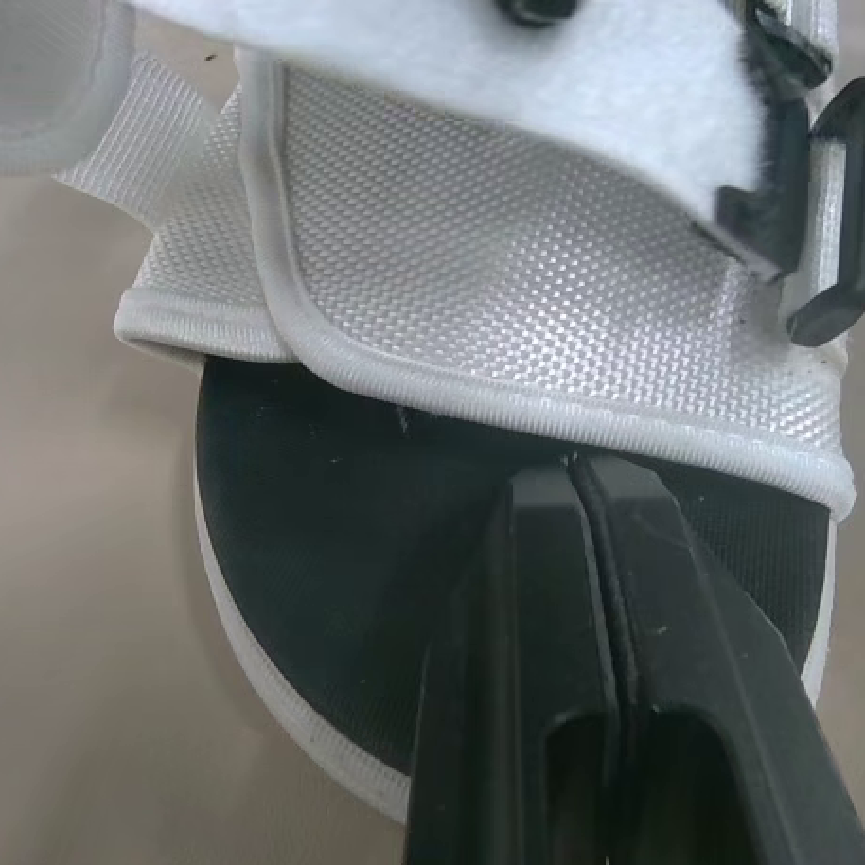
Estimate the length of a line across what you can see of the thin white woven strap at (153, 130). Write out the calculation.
Actual size: about 2.5 cm
Opposite edges: (107, 201), (185, 82)
Size in the image = sqrt((185 - 107)^2 + (201 - 82)^2) = 142 px
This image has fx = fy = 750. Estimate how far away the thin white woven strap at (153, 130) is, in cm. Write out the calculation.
Depth = focal length * actual size / size in the image = 750 * 2.5 / 142 = 13.2 cm
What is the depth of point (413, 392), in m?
0.10
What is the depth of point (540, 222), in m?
0.10
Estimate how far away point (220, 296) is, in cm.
11.1
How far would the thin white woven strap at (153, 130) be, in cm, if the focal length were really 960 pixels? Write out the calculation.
Depth = focal length * actual size / size in the image = 960 * 2.5 / 142 = 16.9 cm
